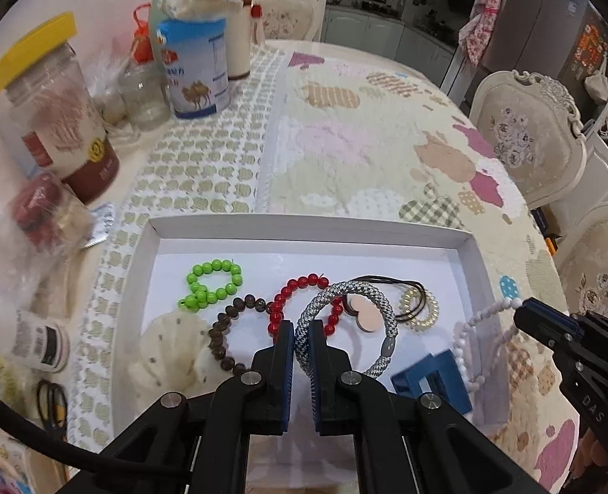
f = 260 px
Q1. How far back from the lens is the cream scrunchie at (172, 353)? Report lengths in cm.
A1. 14.7

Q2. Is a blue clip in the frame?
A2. Yes

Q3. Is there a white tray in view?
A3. Yes

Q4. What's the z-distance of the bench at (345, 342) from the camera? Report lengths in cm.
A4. Not found

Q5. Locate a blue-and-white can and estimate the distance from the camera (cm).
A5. (195, 64), 27.0cm

